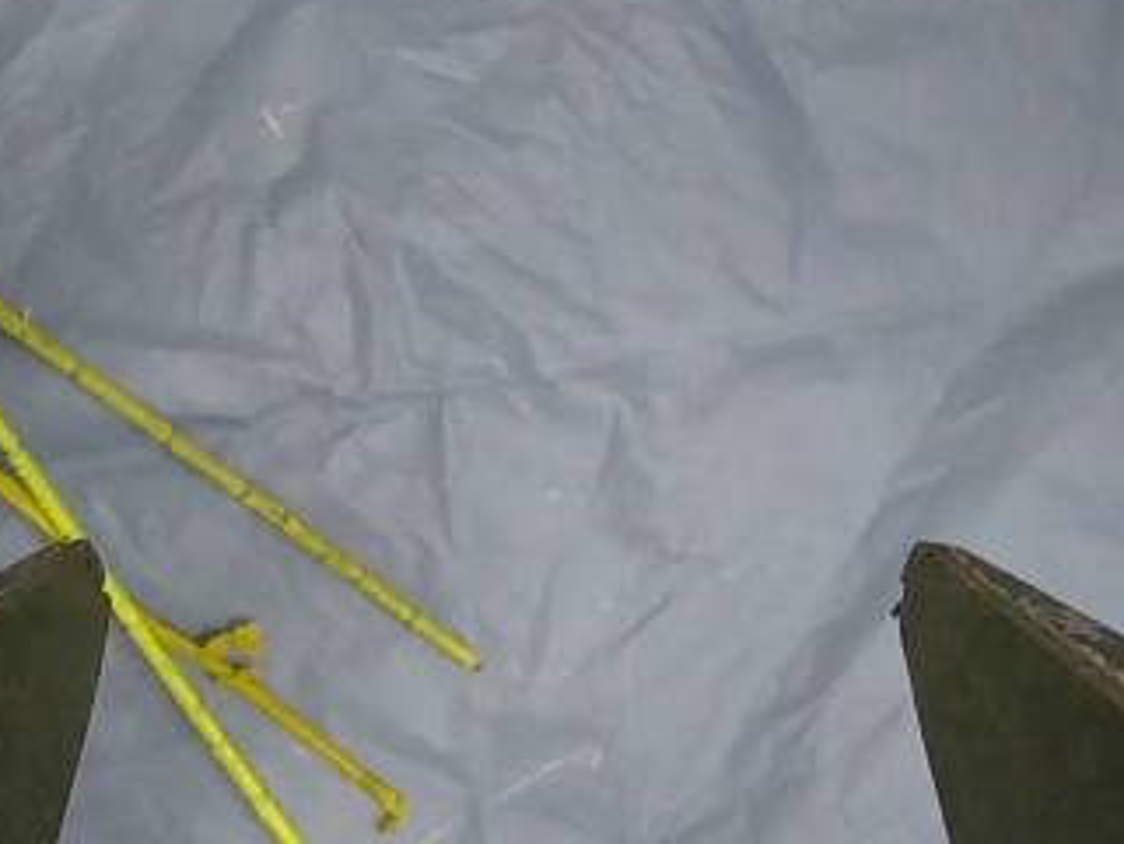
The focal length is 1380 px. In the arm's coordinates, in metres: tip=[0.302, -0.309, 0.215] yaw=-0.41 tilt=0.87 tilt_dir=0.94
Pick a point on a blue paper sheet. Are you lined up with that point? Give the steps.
Blue paper sheet: pixel (635, 61)
Where the gripper would land if lowered straight down: (315, 453)
Error right in the image ≈ 0.083 m
Error up in the image ≈ 0.100 m
Image right, in the arm's axes = (cos(yaw), sin(yaw)) = (cos(-0.41), sin(-0.41)) = (0.917, -0.399)
Image up, in the arm's axes = (-sin(yaw), cos(yaw)) = (0.399, 0.917)
Move = error right · image right + error up · image up = 0.083 · (0.917, -0.399) + 0.100 · (0.399, 0.917) = (0.116, 0.059) m
Goal = tip + move = (0.302, -0.309) + (0.116, 0.059) = (0.418, -0.250) m
Distance to move = √(0.116² + 0.059²) = 0.130 m
Lined up (within 0.02 m)? 0.130 ≥ 0.02, so no
